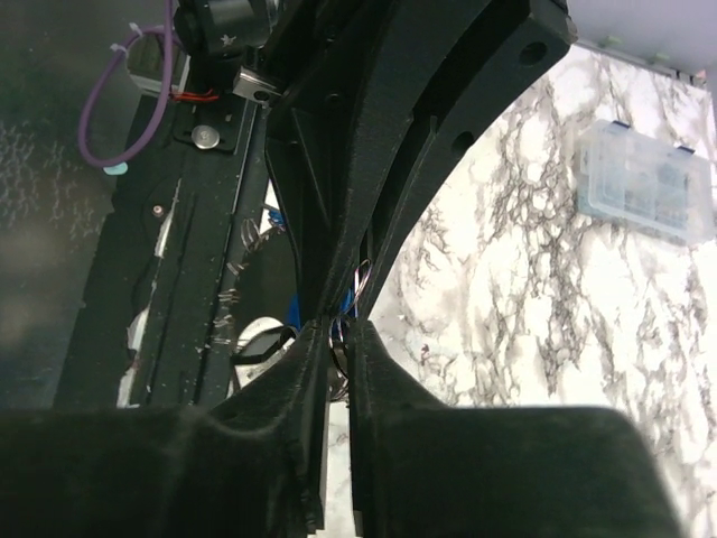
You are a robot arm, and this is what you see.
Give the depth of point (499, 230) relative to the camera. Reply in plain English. The distance between the lens and point (499, 230) is 23 inches.
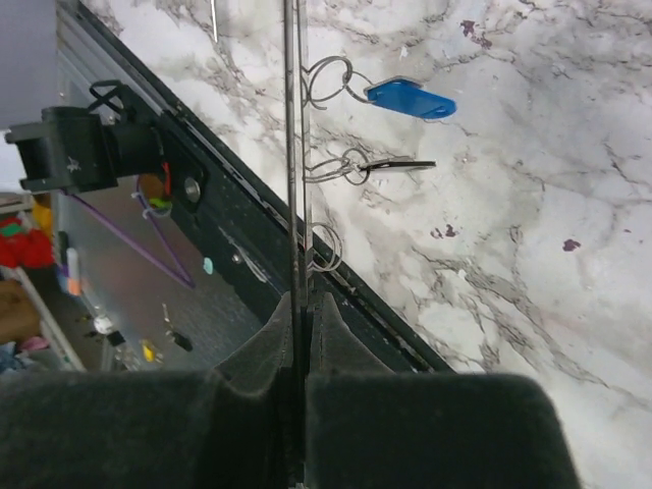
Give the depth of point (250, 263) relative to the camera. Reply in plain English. The distance between the lens and point (250, 263) is 18 inches.
